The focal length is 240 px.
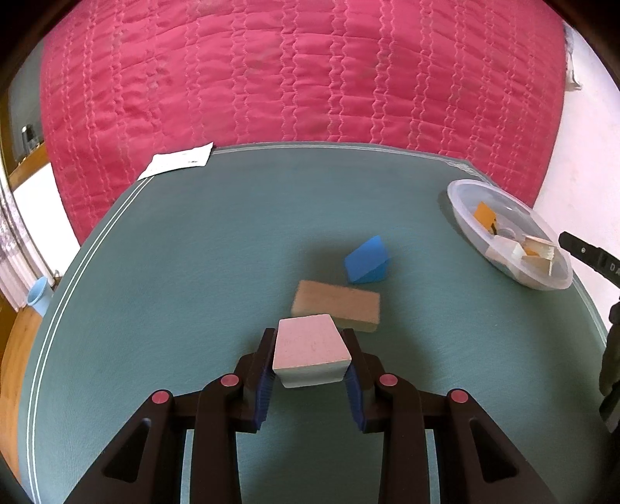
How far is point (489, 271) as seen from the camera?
0.682 ft

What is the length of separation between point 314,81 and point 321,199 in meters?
0.311

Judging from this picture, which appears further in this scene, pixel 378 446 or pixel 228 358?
pixel 228 358

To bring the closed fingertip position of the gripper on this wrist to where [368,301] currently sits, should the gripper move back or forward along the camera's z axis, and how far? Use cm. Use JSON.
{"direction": "forward", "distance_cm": 3.2}

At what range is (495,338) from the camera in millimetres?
153

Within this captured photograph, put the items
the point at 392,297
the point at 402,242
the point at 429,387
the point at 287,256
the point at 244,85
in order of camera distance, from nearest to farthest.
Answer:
1. the point at 429,387
2. the point at 392,297
3. the point at 287,256
4. the point at 402,242
5. the point at 244,85

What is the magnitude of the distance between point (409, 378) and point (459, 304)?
0.088 meters

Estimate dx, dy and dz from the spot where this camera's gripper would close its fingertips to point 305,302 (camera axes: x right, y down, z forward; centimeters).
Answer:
(-0.4, -1.4, 3.0)

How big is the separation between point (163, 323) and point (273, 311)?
0.088m

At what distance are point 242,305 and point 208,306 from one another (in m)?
0.028

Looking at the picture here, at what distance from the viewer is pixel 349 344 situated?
0.103 m

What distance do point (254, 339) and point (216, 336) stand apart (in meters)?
0.028

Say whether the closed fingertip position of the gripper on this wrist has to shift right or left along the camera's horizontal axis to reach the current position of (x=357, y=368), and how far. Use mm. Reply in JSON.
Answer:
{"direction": "right", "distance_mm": 18}

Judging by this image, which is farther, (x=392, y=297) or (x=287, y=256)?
(x=287, y=256)

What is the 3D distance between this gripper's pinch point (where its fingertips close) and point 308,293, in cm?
4.0

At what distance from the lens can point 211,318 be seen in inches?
6.38

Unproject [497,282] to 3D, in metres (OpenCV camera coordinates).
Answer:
(0.197, 0.013, 0.197)

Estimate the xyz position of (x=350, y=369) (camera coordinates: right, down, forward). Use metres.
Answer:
(0.015, 0.040, 0.090)

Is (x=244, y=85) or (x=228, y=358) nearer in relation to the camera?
(x=228, y=358)

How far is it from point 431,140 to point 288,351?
1.982ft

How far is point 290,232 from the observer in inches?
9.26

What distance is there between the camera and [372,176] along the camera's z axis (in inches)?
13.42

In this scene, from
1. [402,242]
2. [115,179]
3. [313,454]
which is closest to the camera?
[313,454]

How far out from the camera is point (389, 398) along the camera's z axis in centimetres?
6.9

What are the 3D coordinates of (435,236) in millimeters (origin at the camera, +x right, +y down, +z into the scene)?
(140, -39, 244)

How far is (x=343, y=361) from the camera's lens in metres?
0.090

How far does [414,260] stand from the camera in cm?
21.3
